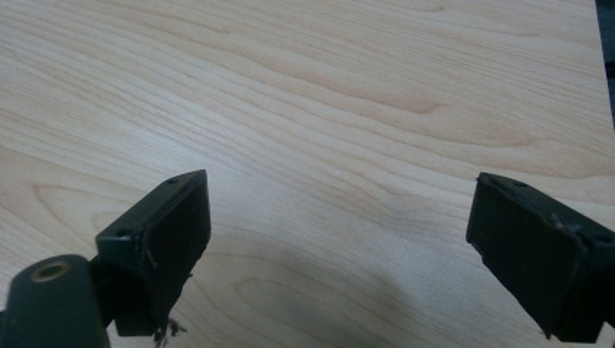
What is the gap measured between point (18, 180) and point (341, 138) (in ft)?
0.470

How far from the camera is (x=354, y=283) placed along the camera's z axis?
121mm

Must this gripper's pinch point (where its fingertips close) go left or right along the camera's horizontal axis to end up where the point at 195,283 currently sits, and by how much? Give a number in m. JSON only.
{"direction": "left", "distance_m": 0.050}

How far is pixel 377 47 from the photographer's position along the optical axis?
19.7cm

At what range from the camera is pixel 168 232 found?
0.071 m

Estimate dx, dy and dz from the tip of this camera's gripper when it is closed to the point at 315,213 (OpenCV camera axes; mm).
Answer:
(-5, 11, 22)

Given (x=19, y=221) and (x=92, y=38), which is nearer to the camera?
(x=19, y=221)

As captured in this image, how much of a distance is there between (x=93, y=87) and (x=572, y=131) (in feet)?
0.842

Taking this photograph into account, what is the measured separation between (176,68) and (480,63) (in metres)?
0.182

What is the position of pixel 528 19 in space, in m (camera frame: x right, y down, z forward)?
(0.159, -0.111, 0.224)

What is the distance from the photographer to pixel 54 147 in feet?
0.469

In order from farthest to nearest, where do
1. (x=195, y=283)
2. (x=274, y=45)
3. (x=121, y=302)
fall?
1. (x=274, y=45)
2. (x=195, y=283)
3. (x=121, y=302)

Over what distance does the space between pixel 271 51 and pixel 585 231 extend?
16.9 cm

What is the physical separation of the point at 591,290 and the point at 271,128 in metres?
0.129

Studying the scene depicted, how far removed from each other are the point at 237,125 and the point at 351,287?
9.2 centimetres

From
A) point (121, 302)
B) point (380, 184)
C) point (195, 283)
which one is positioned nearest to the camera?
point (121, 302)

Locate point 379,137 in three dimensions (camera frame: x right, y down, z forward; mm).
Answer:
(36, -18, 159)

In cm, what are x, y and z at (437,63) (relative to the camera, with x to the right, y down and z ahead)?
(8.0, -6.8, 19.2)

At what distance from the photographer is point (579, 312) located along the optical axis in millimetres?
63

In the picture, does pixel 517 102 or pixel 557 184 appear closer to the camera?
pixel 557 184

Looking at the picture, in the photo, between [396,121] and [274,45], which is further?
[274,45]

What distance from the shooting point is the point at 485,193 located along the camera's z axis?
87 mm

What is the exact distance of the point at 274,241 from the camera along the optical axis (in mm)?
127

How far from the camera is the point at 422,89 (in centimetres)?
17.9

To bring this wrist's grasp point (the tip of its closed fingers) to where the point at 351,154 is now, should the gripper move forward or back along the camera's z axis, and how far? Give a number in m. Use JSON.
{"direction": "forward", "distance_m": 0.040}

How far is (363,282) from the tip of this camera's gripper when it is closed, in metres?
0.038

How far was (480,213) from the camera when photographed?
89mm
